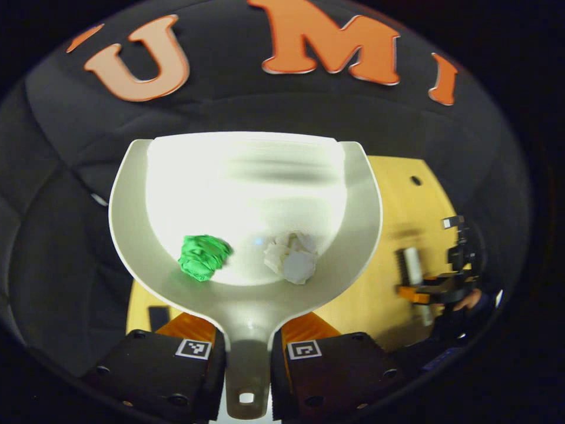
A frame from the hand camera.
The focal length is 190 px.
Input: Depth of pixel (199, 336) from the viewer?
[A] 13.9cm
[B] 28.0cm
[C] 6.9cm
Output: C
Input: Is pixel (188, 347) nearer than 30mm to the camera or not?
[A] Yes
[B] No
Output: B
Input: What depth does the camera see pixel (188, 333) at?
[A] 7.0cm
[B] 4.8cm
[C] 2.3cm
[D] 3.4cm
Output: A
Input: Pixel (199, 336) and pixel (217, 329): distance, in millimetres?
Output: 12mm
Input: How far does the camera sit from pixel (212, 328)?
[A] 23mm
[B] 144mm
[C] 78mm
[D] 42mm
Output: C
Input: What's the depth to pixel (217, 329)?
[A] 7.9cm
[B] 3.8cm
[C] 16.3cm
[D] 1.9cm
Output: A
